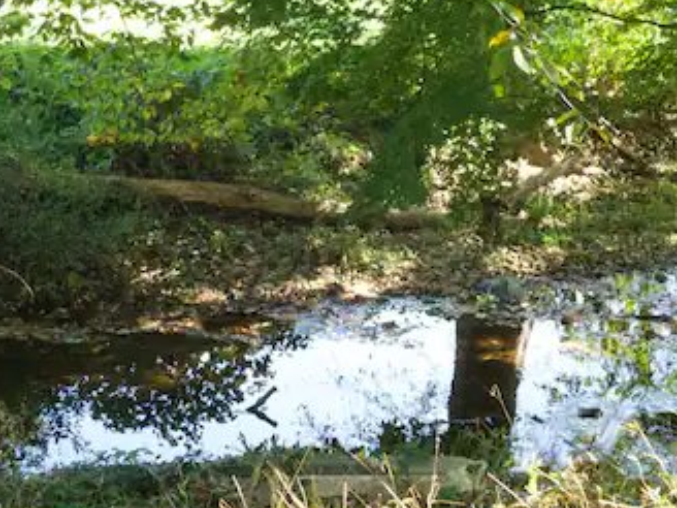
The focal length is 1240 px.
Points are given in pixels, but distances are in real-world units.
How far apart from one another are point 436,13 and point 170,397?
10.0ft

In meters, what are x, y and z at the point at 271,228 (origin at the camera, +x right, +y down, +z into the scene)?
(-0.66, -0.26, 12.21)

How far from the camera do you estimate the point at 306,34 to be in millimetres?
8259

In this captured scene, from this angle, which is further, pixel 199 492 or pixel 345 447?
pixel 345 447

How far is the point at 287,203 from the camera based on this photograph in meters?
12.4

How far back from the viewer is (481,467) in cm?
532

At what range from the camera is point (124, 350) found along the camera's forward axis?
368 inches

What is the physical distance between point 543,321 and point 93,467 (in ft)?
15.2

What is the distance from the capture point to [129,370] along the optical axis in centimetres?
882

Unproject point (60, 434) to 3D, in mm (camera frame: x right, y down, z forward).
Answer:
(-1672, 1087, 7453)

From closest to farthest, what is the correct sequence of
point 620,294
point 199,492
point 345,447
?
point 199,492, point 345,447, point 620,294

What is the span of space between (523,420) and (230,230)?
530 cm

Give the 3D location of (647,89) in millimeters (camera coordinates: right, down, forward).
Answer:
(2216, -1179, 8866)

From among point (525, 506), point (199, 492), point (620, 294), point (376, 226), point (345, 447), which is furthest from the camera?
point (376, 226)

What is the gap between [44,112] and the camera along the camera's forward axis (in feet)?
41.2

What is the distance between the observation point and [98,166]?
12.3 metres

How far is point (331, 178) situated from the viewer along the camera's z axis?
13.1 meters

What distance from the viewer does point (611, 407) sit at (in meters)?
7.41

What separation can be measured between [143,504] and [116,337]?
4505 millimetres

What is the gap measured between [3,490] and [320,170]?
8127 millimetres

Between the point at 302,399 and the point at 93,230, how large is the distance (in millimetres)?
3123

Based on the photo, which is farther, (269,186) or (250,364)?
(269,186)
